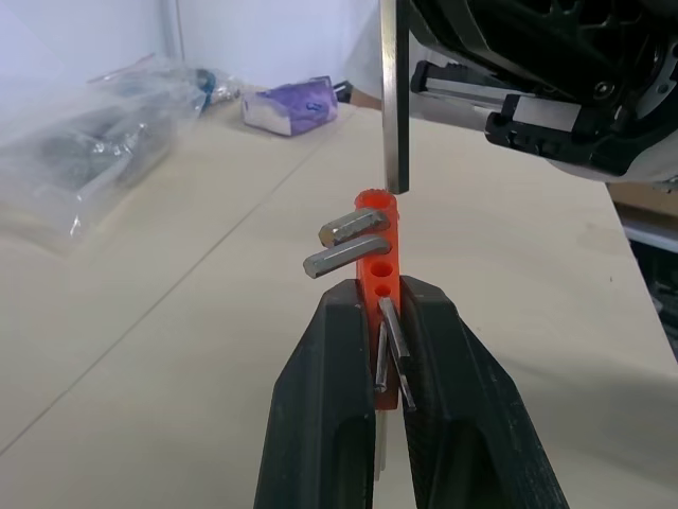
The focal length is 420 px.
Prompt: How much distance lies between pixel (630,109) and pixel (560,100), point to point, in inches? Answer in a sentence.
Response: It's about 0.8 inches.

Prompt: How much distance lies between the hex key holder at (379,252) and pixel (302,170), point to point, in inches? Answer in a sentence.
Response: It's about 17.6 inches.

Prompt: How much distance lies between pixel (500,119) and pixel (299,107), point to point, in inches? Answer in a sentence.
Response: It's about 20.4 inches.

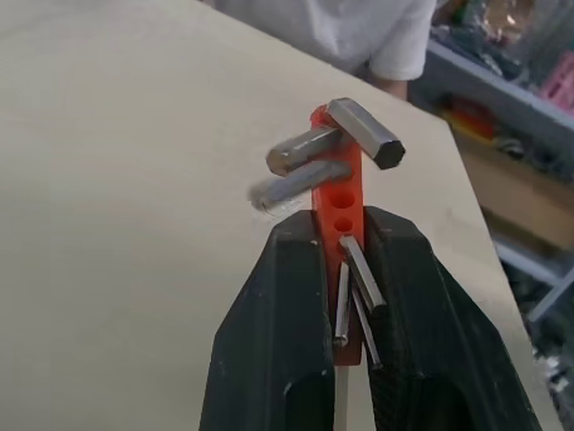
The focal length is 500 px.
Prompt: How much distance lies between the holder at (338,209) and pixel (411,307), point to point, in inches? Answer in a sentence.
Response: It's about 1.0 inches.

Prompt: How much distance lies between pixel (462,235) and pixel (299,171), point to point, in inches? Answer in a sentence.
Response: It's about 13.6 inches.

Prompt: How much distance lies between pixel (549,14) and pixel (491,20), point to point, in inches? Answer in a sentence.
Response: It's about 5.5 inches.

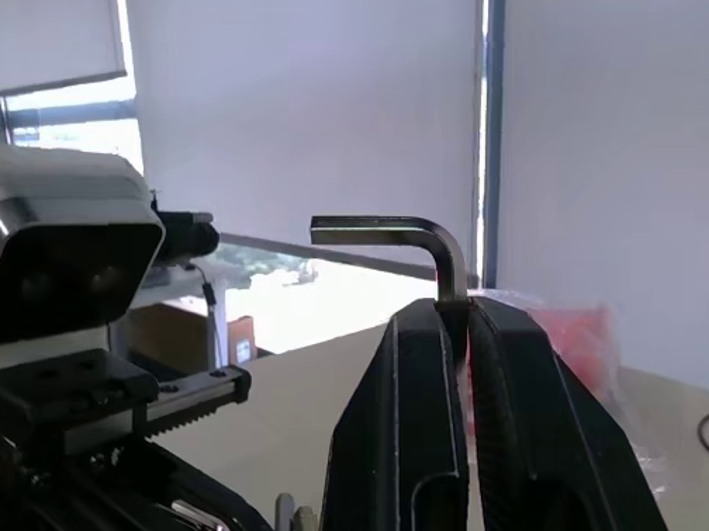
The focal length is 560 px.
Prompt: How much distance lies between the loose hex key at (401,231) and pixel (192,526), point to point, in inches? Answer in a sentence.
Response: It's about 3.3 inches.

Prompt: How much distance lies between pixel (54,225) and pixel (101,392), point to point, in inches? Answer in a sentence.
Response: It's about 1.7 inches.

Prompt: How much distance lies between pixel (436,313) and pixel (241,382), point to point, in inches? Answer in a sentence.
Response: It's about 4.5 inches.

